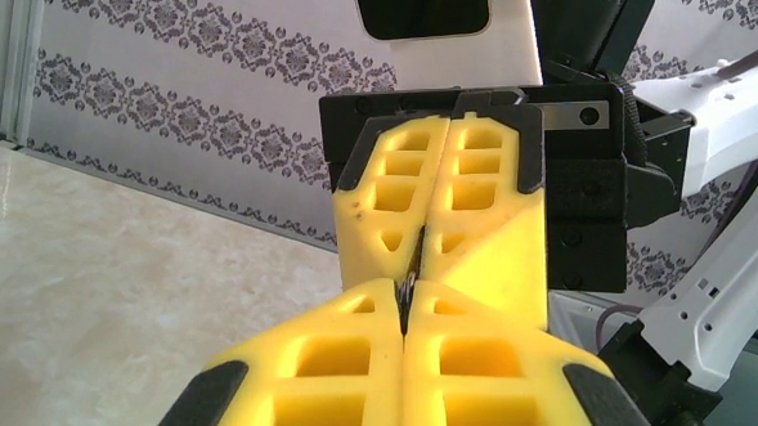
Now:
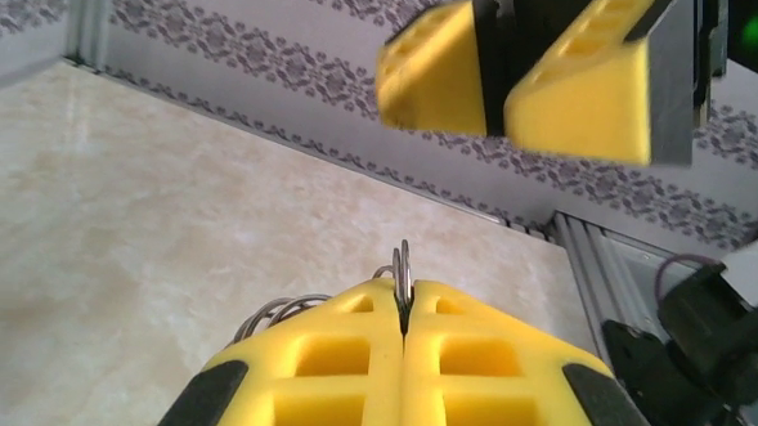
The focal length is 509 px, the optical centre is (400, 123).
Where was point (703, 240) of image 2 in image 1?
[643, 287]
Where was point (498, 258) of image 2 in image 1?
hidden
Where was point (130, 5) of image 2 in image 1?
[56, 77]
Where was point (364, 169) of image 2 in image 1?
[304, 235]
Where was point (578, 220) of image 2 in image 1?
hidden
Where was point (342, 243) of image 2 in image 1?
[274, 319]
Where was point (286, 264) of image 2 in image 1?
[210, 346]
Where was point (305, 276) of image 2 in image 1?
hidden
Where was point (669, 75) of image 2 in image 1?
moved
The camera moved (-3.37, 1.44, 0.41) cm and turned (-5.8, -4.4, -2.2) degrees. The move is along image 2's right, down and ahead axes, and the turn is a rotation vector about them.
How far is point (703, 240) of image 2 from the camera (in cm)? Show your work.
Same point in image 1: (643, 287)
Lens distortion: small
Corrected for the turn = (643, 287) rotated by (5.8, 4.4, 2.2) degrees = (679, 247)
Disparity in x = 679 - 703 = -24 px
Pixels from centre = 679 - 400 = 279 px
Depth = (focal length * move right - pixels from centre * move ahead) / disparity = (509 * (-3.37) - 279 * 0.41) / (-24) = (-1715.33 - 114.39) / (-24) = -1829.72 / (-24) = 76.2 cm
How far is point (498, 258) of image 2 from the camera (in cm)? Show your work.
Same point in image 1: hidden, so can't triangulate
Depth ~ 60.7 cm
